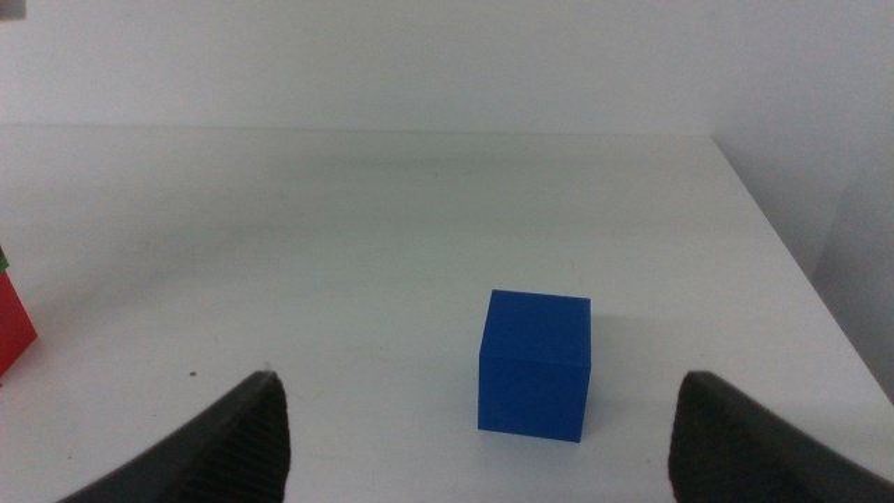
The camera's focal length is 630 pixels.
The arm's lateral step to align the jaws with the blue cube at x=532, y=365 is 3 centimeters right.
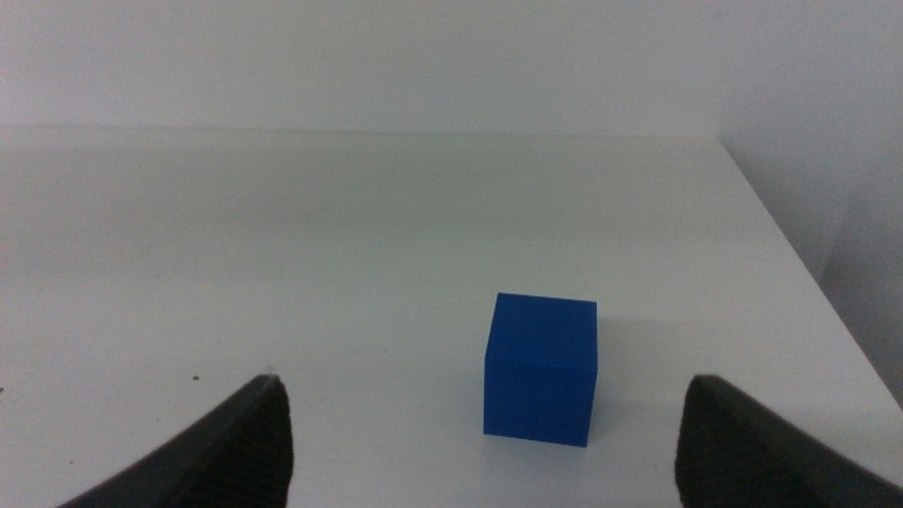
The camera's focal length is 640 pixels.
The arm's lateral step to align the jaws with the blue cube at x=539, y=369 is 3 centimeters right.
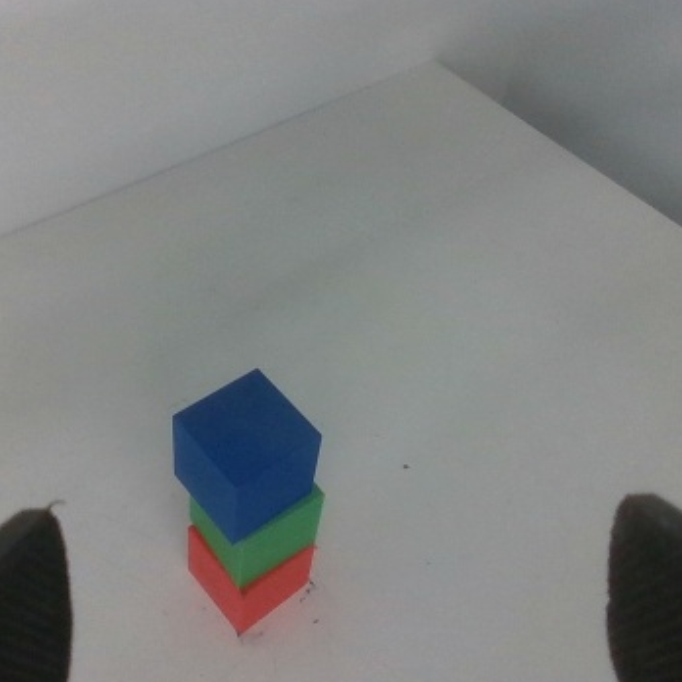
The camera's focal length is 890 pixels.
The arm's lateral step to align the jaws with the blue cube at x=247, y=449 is 3 centimeters left.
